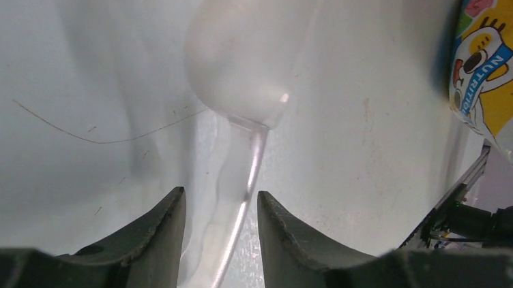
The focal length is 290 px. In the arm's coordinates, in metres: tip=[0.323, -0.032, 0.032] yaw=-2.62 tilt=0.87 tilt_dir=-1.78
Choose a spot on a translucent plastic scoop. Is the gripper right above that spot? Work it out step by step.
Translucent plastic scoop: pixel (241, 59)
Spot straight below the gripper: (191, 181)
Offset right in the image ≈ 0.037 m
Offset up in the image ≈ 0.069 m
Image right, in the arm's axes = (cos(yaw), sin(yaw)) = (cos(-2.62), sin(-2.62)) = (-0.867, -0.498)
Image up, in the arm's axes = (-sin(yaw), cos(yaw)) = (0.498, -0.867)
Move = offset right × image right + offset up × image up = 0.037 × (-0.867, -0.498) + 0.069 × (0.498, -0.867) = (0.002, -0.078) m
Goal = tip + move = (0.323, -0.032) + (0.002, -0.078) = (0.325, -0.110) m
Distance to move = √(0.002² + (-0.078)²) = 0.078 m
Lined up (within 0.02 m)? 0.078 ≥ 0.02, so no
